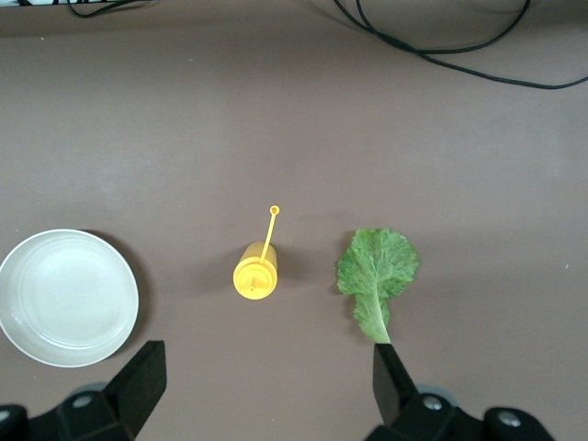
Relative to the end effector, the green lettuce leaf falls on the right.
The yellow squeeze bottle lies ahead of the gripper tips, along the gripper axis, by 21.1 cm.
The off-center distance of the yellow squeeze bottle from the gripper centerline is 3.0 cm left.
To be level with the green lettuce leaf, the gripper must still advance 34.7 cm.
